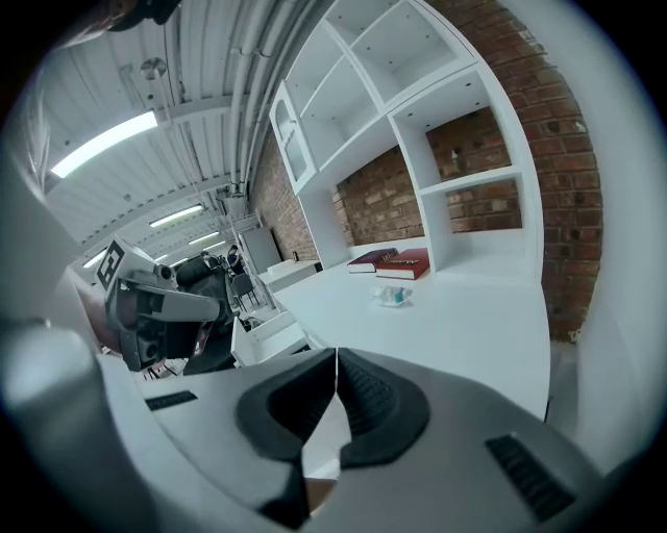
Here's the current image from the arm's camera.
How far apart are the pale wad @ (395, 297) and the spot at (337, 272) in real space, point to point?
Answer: Around 525 mm
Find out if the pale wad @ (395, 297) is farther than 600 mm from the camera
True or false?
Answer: False
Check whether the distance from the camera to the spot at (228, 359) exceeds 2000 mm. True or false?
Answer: False
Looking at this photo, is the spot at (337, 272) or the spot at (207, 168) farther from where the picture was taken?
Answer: The spot at (207, 168)
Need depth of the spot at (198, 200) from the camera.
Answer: Around 2782 mm
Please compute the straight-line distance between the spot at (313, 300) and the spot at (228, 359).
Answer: Around 856 mm
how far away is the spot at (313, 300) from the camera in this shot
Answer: Around 582 mm
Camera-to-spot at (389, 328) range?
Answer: Around 305 mm
